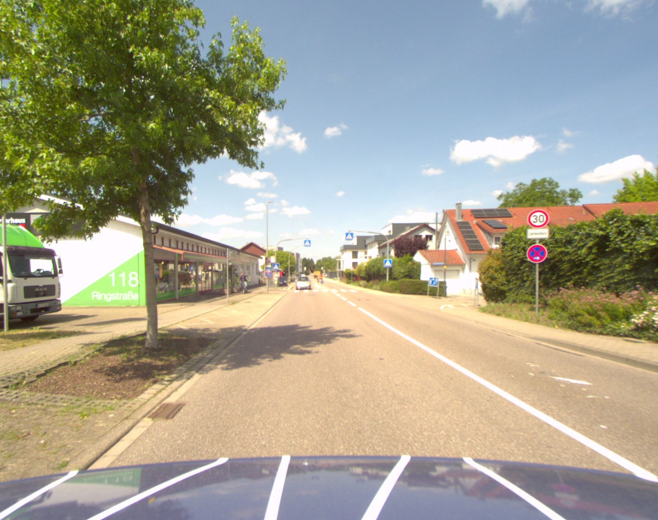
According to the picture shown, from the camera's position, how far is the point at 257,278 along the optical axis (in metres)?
58.9

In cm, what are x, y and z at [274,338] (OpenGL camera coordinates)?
(-158, -218, -959)

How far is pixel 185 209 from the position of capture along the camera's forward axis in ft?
24.8

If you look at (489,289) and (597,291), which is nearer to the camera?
(597,291)

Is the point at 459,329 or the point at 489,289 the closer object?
the point at 459,329

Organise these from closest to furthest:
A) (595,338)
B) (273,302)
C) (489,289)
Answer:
(595,338), (489,289), (273,302)

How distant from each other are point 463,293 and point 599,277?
21.9 m

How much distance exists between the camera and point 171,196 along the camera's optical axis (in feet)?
21.5

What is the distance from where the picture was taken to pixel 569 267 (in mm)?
12468

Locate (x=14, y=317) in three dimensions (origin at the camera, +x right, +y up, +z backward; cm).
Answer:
(-939, -170, -938)

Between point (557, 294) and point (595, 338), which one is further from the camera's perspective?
point (557, 294)

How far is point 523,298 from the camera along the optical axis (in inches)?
599

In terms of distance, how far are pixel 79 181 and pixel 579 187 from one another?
76.9 meters

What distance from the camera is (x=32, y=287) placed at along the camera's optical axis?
33.0 feet

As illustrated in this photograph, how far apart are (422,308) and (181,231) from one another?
47.3 ft

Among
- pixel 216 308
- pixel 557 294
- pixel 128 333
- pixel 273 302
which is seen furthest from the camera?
pixel 273 302

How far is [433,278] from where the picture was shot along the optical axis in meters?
27.8

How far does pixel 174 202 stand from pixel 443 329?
8.82 meters

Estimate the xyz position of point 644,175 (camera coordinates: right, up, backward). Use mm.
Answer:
(42018, 11143, -54481)

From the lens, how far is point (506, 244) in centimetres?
1610

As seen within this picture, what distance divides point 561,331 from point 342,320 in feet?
21.4

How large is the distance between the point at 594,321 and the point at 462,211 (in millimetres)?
28177

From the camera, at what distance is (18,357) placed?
6025 millimetres
